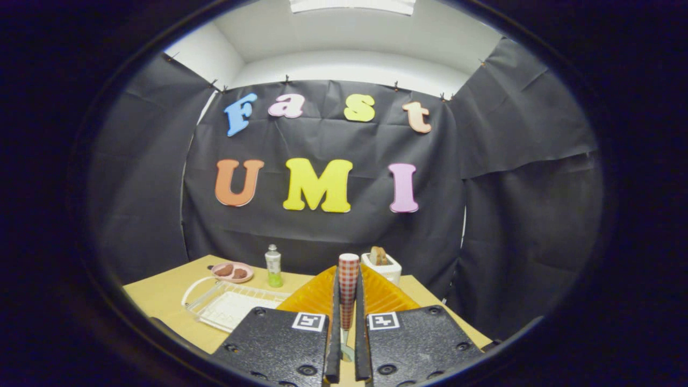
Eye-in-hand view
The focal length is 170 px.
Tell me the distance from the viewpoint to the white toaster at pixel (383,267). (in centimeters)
53.8
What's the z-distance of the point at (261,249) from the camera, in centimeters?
79.5
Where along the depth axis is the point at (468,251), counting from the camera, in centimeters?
79.5
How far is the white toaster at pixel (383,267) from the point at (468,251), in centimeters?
65.0
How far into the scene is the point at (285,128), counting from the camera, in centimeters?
86.4
